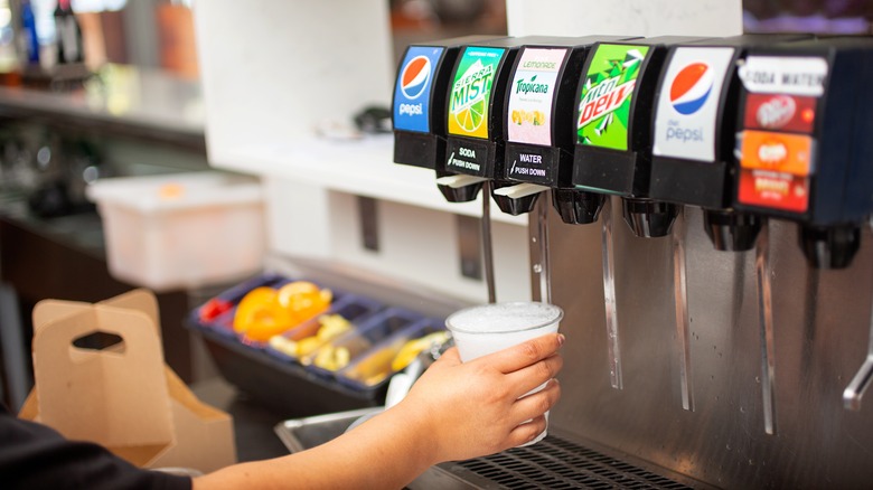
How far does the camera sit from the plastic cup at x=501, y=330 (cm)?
139.4 cm or so.
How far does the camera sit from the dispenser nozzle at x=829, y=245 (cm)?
120.3 cm or so.
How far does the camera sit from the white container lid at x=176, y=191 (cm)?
248.8 cm or so.
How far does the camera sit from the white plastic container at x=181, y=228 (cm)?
244.8 cm or so.
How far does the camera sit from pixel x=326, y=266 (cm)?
221.0 cm or so.
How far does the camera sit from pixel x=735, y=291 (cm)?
142.4 cm or so.
